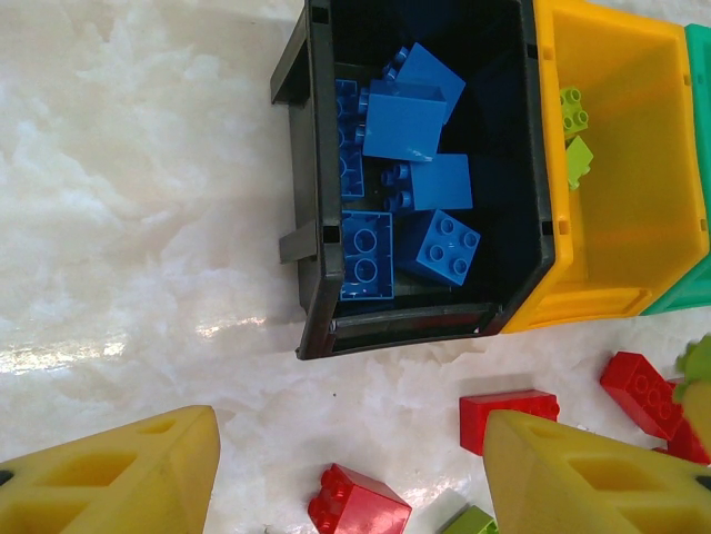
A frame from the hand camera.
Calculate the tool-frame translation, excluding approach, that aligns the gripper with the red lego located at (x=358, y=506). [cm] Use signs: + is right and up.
[0.4, -13.2]
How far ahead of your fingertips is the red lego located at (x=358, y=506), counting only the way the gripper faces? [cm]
7.6
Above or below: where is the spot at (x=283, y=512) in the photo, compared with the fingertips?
below
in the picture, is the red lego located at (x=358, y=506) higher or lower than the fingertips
lower
